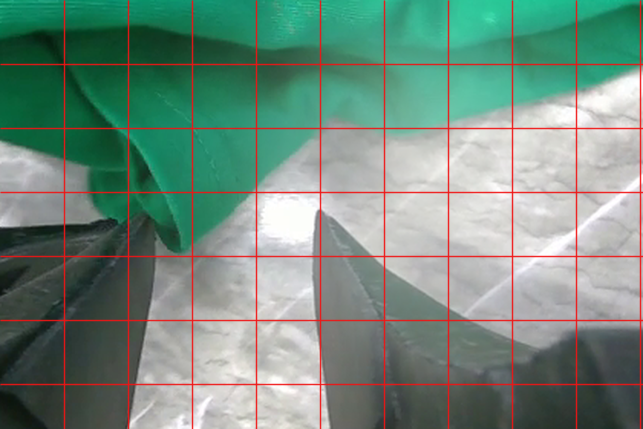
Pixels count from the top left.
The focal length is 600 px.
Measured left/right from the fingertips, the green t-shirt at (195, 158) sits 0.9 centimeters to the left.
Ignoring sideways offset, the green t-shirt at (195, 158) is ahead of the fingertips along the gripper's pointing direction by 1.1 centimeters.
